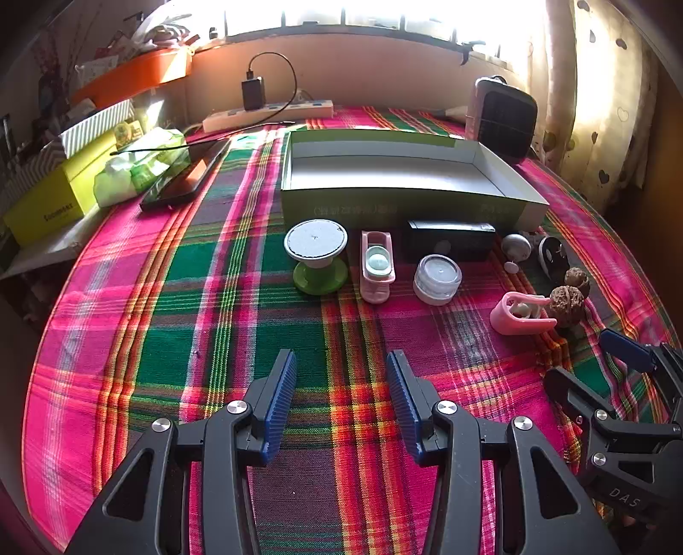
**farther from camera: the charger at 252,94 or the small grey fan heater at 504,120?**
The charger, I'd say.

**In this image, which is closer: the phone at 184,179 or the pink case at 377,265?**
That would be the pink case.

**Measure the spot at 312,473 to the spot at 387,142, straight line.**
~31.1 centimeters

